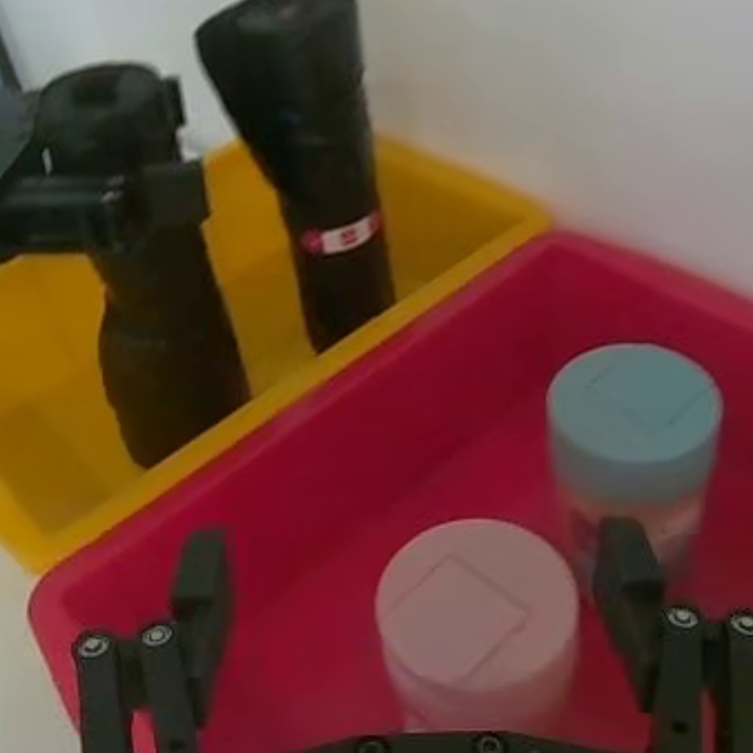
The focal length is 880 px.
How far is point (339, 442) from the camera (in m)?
0.31
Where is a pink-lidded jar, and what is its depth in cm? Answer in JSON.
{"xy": [475, 611], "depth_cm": 21.1}
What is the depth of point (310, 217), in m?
0.35
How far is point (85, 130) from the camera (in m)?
0.26
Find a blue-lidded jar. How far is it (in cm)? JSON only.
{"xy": [636, 426], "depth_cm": 24.9}
